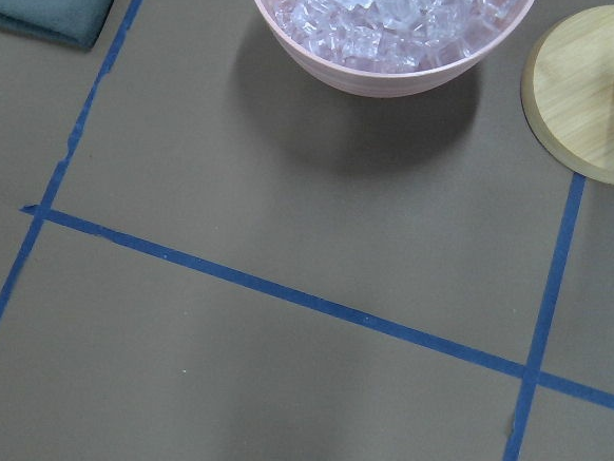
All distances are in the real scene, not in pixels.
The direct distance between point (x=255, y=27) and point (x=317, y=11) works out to 7.9cm.
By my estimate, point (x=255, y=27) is 42.3cm from the camera.
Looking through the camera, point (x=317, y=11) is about 36.4cm away.
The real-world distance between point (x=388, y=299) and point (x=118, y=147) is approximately 25.3cm.
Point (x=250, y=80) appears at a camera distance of 41.3cm.
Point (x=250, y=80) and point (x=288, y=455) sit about 29.8cm from each other.
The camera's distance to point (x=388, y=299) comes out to 37.1cm.
